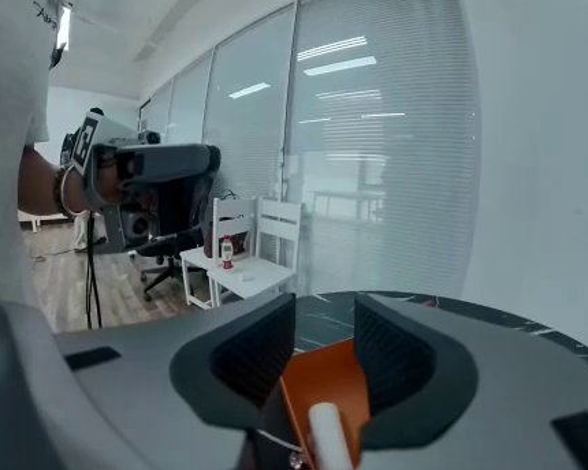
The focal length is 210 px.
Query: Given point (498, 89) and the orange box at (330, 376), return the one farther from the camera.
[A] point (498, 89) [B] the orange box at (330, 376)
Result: A
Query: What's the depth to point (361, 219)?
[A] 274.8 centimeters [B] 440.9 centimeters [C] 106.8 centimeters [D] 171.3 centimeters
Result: C
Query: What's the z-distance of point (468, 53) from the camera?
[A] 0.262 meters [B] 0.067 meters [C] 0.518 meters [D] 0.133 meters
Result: C
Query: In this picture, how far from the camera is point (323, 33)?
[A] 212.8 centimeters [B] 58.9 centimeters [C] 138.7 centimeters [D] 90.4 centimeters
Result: D
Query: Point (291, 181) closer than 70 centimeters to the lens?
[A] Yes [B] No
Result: B
